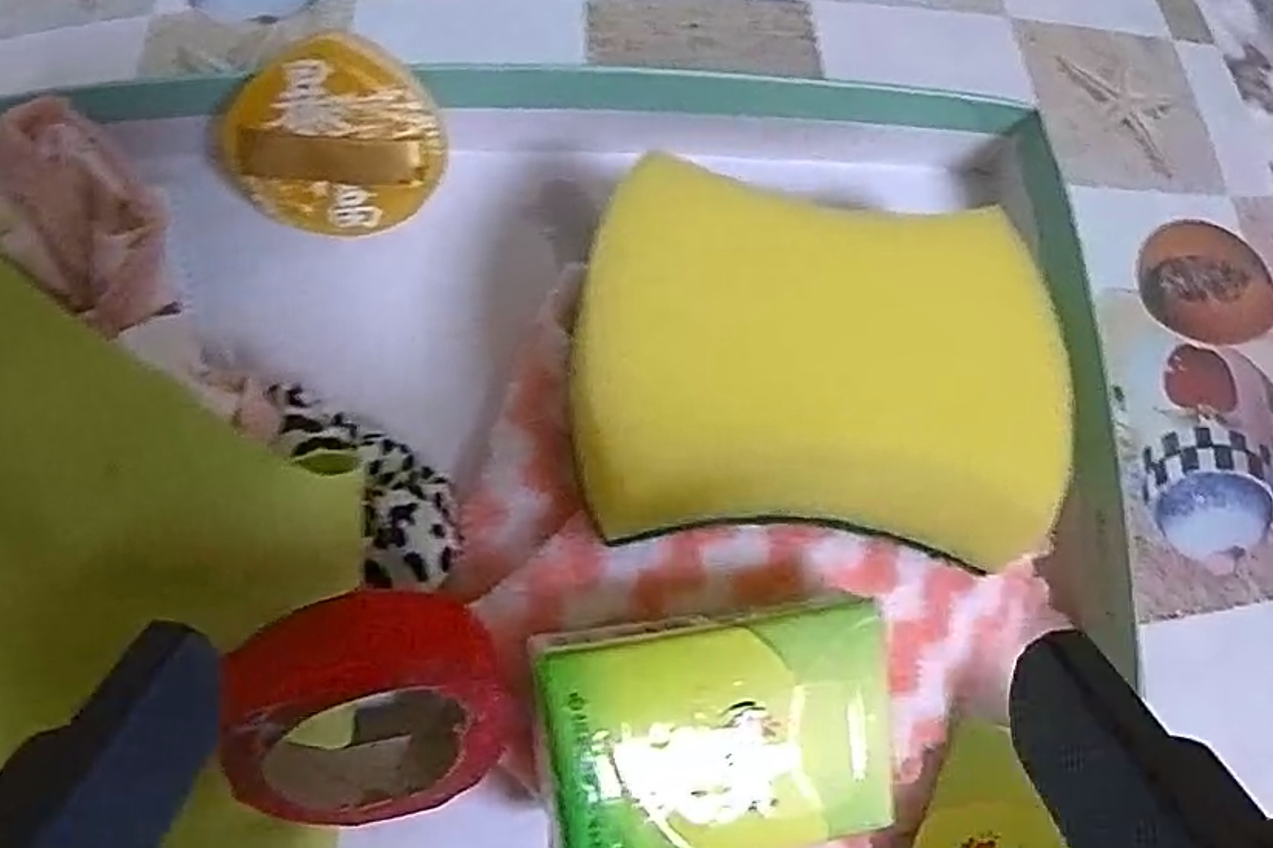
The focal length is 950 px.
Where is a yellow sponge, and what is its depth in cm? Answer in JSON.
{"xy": [805, 369], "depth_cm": 16.7}
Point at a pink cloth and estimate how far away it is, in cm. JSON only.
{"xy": [74, 206], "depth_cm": 15.7}
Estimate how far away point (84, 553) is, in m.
0.140
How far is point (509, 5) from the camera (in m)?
0.256
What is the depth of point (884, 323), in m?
0.174
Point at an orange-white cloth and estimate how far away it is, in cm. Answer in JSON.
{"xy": [731, 567], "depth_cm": 18.0}
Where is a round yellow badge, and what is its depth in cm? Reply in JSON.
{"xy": [329, 149], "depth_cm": 20.2}
